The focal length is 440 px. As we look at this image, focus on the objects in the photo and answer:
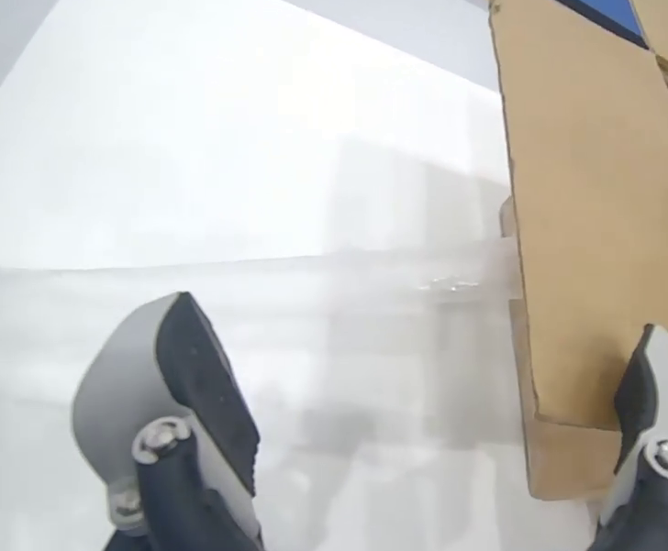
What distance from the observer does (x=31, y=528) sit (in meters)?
0.191

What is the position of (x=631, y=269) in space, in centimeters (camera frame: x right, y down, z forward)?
(10.6, -0.3, 14.0)

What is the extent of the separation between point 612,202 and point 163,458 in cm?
16.8

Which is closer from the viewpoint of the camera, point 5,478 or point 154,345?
point 154,345

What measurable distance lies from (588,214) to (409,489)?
0.177 metres

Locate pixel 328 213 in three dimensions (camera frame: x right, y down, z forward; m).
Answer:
(-0.003, -0.044, 0.315)

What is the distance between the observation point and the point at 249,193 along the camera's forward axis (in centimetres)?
30.4

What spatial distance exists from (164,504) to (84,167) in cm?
25.1

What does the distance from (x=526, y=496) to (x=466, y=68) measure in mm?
1812

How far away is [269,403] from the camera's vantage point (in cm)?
24.1

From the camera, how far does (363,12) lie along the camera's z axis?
5.478 feet

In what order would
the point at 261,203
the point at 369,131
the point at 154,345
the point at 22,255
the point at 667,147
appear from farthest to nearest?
the point at 369,131 > the point at 261,203 > the point at 22,255 > the point at 667,147 > the point at 154,345

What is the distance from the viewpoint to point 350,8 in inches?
65.09

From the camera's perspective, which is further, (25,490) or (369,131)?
(369,131)

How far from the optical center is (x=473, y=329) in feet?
0.984

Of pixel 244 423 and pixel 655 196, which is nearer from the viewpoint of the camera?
pixel 244 423

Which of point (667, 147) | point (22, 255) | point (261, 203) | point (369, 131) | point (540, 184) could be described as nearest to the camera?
point (540, 184)

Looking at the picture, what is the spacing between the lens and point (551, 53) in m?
0.195

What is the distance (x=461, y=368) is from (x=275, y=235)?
0.150 metres

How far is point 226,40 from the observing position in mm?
364

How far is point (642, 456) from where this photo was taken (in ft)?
0.226

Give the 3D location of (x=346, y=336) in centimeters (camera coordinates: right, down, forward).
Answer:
(0.8, 3.8, 27.1)

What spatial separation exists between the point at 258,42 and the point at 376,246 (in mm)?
198
